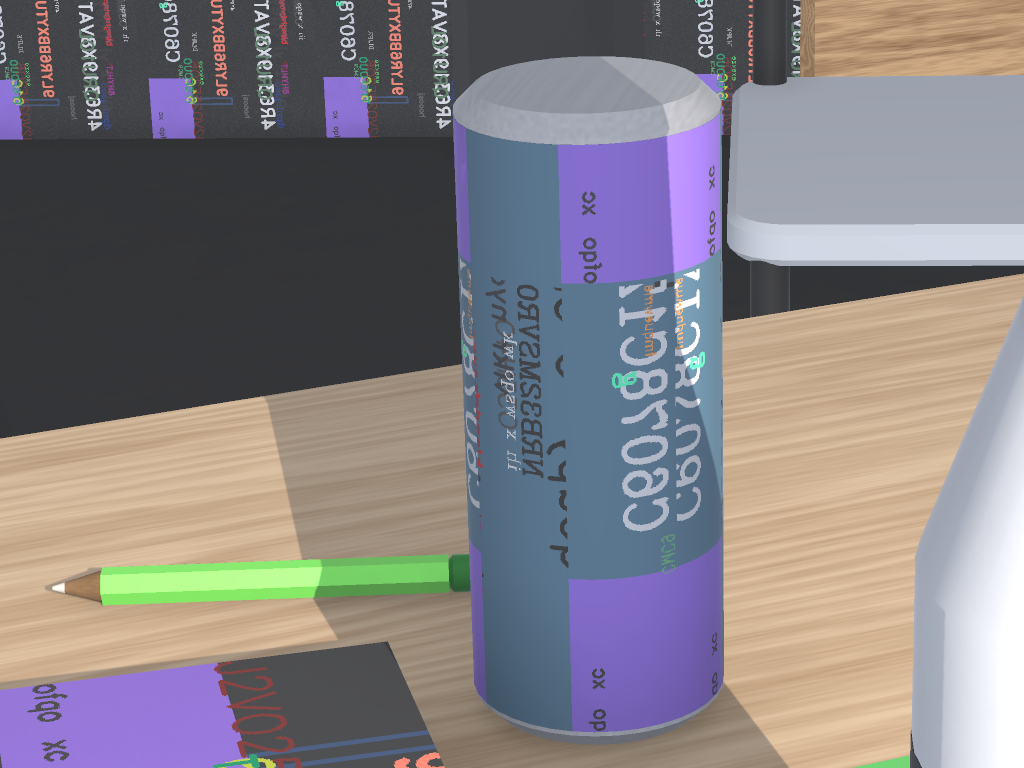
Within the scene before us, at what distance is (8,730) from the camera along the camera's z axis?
569 millimetres

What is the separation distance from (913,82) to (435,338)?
0.950 meters

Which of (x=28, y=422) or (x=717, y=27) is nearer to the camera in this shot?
(x=28, y=422)

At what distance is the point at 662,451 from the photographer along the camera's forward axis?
57.1 centimetres

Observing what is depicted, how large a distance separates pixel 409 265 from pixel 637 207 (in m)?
2.875

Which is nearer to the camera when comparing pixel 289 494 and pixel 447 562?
pixel 447 562

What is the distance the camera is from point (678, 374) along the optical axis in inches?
22.35

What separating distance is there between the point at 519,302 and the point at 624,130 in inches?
1.59

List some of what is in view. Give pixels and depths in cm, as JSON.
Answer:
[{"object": "pencil", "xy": [273, 580], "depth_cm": 66.2}]

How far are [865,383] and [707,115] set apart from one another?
243 millimetres

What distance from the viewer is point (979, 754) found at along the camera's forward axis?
324 millimetres

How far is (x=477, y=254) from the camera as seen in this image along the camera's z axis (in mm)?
566

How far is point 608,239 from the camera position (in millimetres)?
552

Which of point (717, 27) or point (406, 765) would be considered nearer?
point (406, 765)

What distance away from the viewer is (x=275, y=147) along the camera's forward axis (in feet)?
12.884

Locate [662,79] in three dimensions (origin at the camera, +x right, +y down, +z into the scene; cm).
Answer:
(3.0, -6.0, 57.0)

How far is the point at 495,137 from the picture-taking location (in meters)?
0.552

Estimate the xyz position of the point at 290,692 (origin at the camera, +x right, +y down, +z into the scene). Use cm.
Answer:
(-4.5, 6.2, 58.1)
